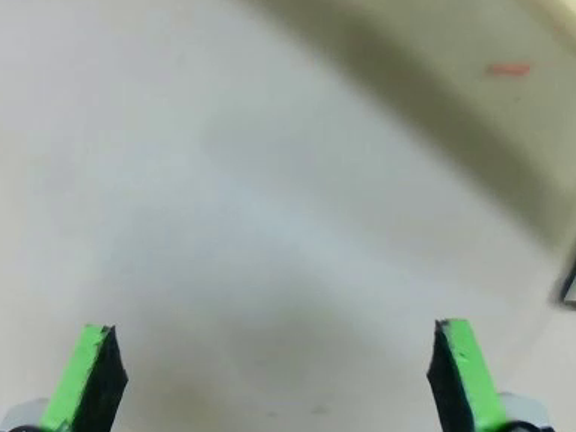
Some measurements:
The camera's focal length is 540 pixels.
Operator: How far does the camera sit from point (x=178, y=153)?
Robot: ~275 mm
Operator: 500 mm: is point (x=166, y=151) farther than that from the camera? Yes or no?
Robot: No
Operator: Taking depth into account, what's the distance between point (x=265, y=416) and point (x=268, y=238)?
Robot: ~96 mm
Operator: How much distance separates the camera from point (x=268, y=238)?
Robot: ~281 mm
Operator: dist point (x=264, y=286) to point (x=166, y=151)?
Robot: ~86 mm
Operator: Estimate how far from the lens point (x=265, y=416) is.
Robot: ~276 mm
